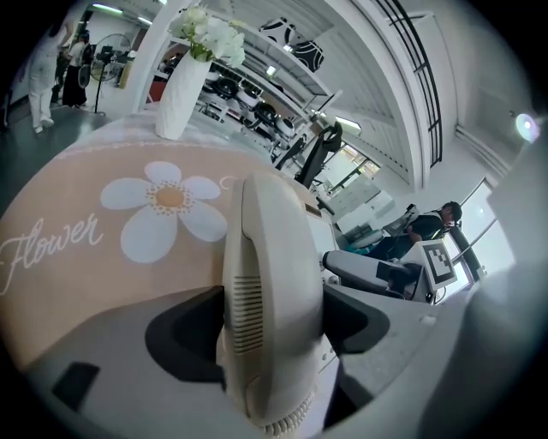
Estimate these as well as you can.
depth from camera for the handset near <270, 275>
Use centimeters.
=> Around 6.8 centimeters.
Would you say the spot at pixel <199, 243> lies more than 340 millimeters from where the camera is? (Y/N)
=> N
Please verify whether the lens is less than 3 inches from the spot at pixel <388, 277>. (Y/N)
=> N
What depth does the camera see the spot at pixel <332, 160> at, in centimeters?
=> 462.9 centimeters from the camera.
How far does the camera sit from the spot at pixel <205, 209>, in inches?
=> I'd say 7.0 inches.
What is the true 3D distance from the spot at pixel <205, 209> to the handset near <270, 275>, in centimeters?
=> Best guess: 15.4 centimeters.
